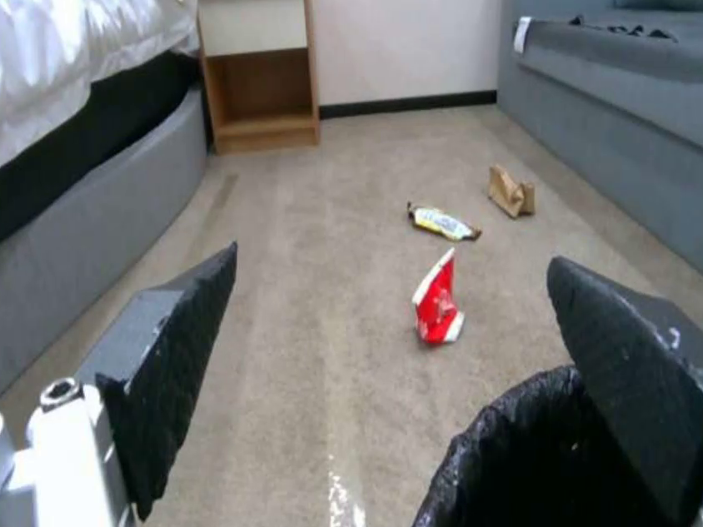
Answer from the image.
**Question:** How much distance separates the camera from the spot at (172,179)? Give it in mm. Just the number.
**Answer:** 1156

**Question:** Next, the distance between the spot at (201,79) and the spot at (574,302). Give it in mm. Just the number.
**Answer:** 1679

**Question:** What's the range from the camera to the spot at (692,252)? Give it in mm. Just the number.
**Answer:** 813

